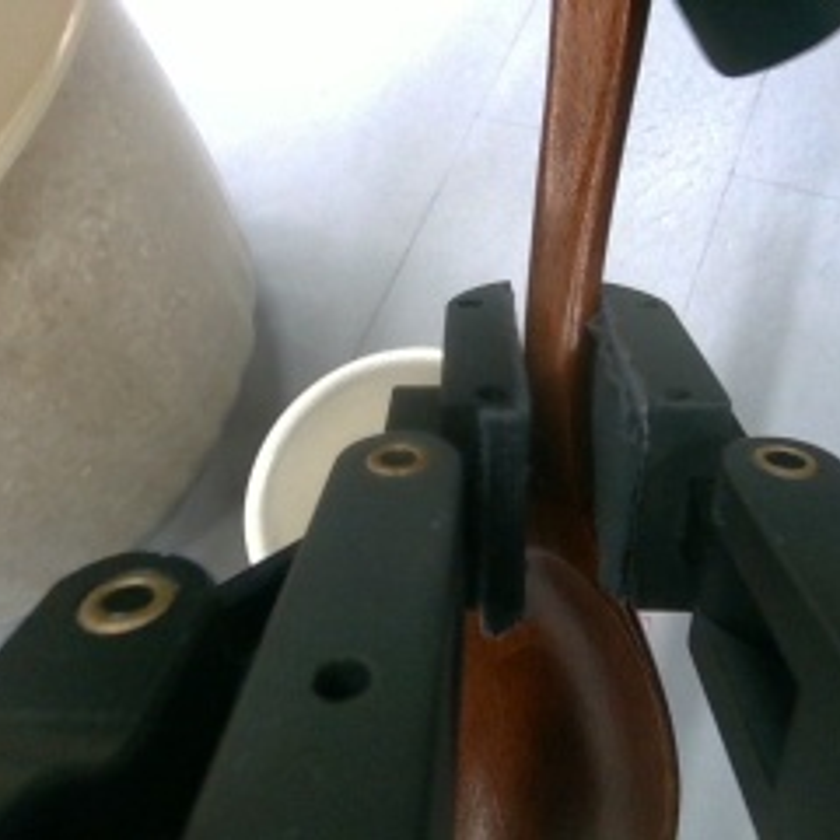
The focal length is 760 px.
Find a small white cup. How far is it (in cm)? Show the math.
Pixel: (334, 414)
Endpoints: (245, 526), (401, 351)
Size in the image = √((401 − 245)² + (526 − 351)²) = 234 px
Physical size ≈ 4.7 cm
Distance from the camera = focal length × physical size ÷ size in the image = 760 × 4.7 ÷ 234 = 15.3 cm
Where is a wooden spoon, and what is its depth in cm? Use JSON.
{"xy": [565, 775], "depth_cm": 9.6}
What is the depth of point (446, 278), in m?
0.247
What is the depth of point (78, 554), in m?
0.184
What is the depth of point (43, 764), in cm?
4.7
